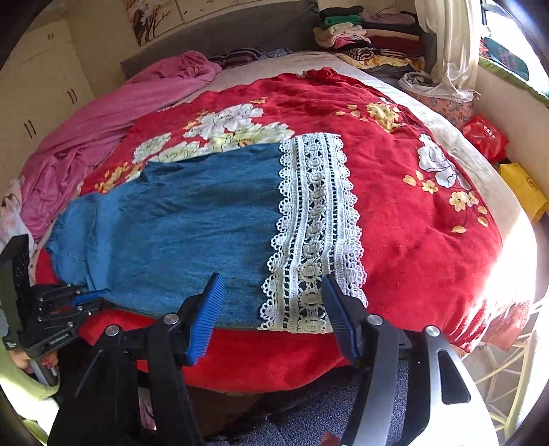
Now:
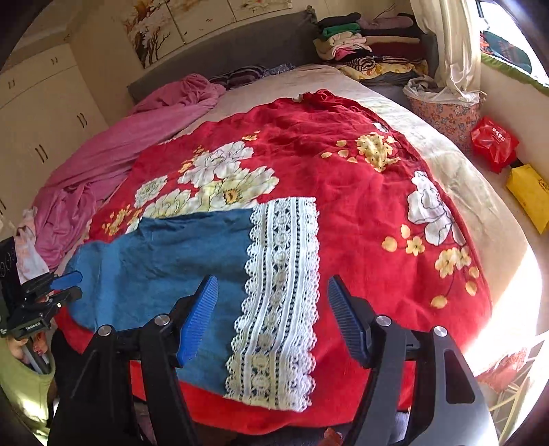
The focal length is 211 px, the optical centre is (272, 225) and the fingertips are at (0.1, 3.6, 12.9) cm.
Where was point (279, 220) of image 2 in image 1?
[310, 148]
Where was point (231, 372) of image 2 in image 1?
[269, 296]
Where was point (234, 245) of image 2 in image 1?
[263, 170]
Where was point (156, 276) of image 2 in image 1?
[166, 213]
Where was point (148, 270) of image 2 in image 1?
[156, 206]
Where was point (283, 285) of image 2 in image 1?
[322, 199]
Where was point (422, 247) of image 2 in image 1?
[435, 188]
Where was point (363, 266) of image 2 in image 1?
[391, 192]
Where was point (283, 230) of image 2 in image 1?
[315, 156]
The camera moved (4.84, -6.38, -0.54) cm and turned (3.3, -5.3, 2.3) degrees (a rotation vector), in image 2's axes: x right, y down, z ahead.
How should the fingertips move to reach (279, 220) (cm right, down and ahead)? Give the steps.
Same point in image 1: (310, 148)
Lens distortion: too large to triangulate
Depth ≈ 21.0 cm
Right of the camera = (x − centre x) × depth / focal length = (279 − 272) × 21.0 / 211 = 0.7 cm
Down from the camera = (y − centre y) × depth / focal length = (220 − 225) × 21.0 / 211 = -0.5 cm
From the fingertips = (right, down, depth) − fingertips = (0.7, -0.5, 21.0) − (0.1, 3.6, 12.9) = (0.6, -4.1, 8.1) cm
Between the fingers? no
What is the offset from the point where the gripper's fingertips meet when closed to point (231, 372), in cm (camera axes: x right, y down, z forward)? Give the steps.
Same point in image 1: (269, 296)
Lens distortion: too large to triangulate
Depth ≈ 14.2 cm
Right of the camera ≈ -3.5 cm
Down from the camera ≈ 12.3 cm
From the fingertips = (right, down, depth) − fingertips = (-3.5, 12.3, 14.2) − (0.1, 3.6, 12.9) = (-3.6, 8.7, 1.3) cm
Between the fingers? no
